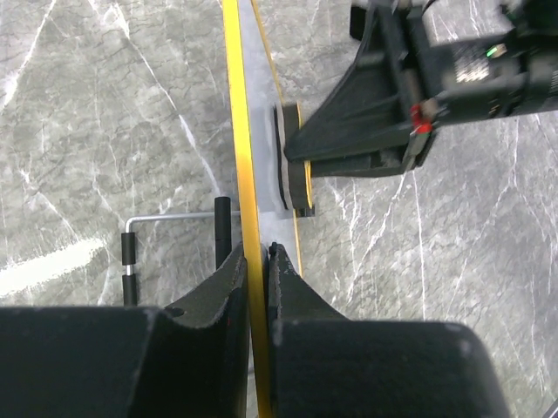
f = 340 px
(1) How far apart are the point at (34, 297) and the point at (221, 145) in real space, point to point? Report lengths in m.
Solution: From the point at (34, 297) to the point at (221, 145) it is 0.19m.
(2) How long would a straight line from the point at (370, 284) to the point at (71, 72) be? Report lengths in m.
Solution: Straight-line distance, the point at (370, 284) to the point at (71, 72): 0.35m.
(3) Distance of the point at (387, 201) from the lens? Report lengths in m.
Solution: The camera's distance to the point at (387, 201) comes out to 0.41m.
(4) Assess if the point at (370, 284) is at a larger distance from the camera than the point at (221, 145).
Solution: Yes
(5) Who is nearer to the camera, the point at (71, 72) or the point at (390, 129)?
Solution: Comparing how far the point at (71, 72) and the point at (390, 129) are from the camera, the nearer is the point at (390, 129).
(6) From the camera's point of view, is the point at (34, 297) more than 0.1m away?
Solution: Yes
